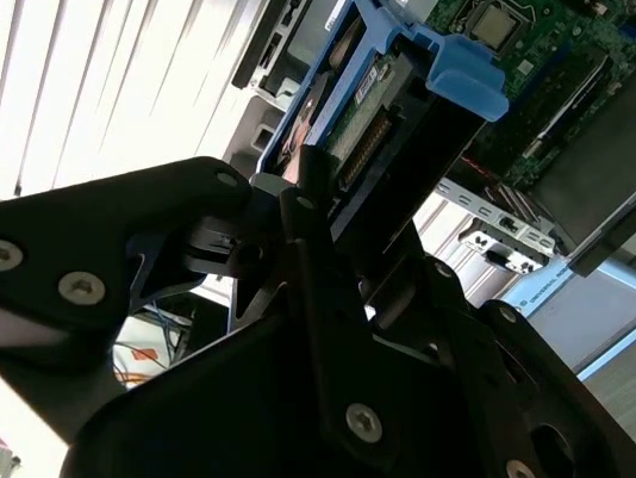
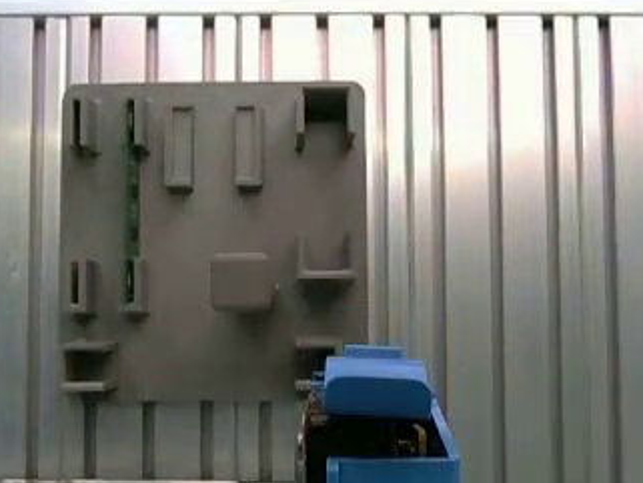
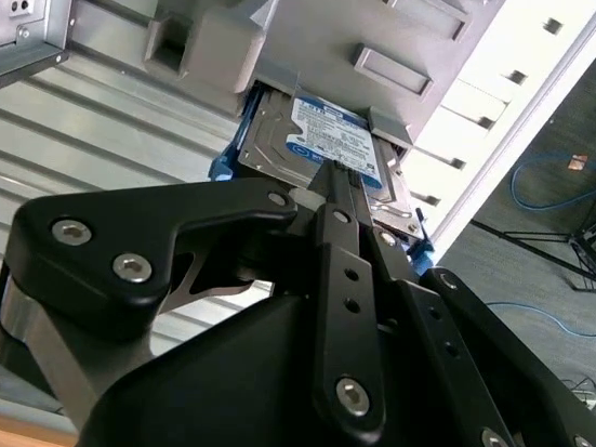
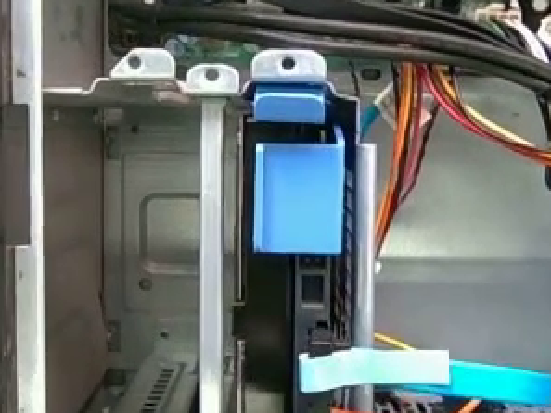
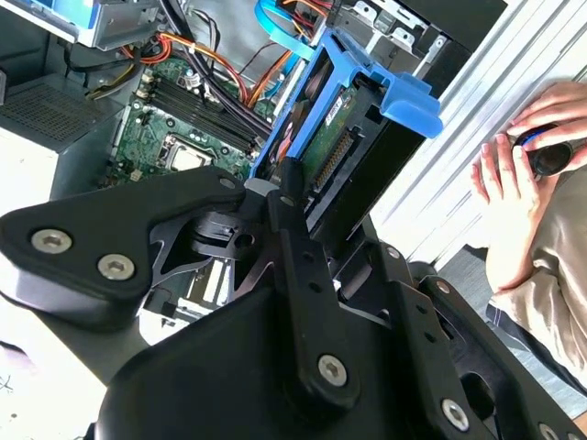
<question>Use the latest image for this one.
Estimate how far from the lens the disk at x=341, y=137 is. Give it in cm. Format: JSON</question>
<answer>{"answer_cm": 12.6}</answer>
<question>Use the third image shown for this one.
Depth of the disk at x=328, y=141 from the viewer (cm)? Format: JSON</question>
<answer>{"answer_cm": 25.7}</answer>
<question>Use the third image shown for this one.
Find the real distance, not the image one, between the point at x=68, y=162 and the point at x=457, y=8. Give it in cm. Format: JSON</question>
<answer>{"answer_cm": 33.5}</answer>
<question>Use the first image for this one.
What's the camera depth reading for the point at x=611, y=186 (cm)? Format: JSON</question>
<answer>{"answer_cm": 42.5}</answer>
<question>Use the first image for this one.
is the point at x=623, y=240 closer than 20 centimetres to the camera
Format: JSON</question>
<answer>{"answer": false}</answer>
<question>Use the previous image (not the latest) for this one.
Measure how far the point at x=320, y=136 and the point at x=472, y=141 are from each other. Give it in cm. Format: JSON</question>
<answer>{"answer_cm": 16.9}</answer>
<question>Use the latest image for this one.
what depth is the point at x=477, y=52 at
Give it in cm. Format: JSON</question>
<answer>{"answer_cm": 41.3}</answer>
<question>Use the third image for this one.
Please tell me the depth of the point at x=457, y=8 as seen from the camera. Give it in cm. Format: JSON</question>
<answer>{"answer_cm": 27.9}</answer>
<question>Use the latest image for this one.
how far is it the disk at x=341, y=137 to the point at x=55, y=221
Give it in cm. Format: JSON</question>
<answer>{"answer_cm": 8.9}</answer>
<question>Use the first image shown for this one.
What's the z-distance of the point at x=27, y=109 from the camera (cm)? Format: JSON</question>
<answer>{"answer_cm": 53.1}</answer>
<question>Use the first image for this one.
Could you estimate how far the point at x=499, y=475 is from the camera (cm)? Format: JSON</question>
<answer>{"answer_cm": 7.1}</answer>
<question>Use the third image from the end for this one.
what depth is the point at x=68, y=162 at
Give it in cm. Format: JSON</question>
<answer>{"answer_cm": 37.6}</answer>
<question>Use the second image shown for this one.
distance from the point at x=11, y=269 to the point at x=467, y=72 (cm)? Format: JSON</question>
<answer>{"answer_cm": 34.5}</answer>
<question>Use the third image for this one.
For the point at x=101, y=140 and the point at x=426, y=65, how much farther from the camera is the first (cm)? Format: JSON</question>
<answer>{"answer_cm": 5.6}</answer>
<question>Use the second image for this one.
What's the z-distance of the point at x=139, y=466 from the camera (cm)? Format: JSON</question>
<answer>{"answer_cm": 52.5}</answer>
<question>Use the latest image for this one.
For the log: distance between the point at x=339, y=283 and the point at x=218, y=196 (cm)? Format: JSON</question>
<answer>{"answer_cm": 6.0}</answer>
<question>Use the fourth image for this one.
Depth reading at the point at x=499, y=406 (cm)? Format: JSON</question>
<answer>{"answer_cm": 18.5}</answer>
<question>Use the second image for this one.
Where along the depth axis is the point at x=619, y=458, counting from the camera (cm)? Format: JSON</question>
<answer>{"answer_cm": 53.4}</answer>
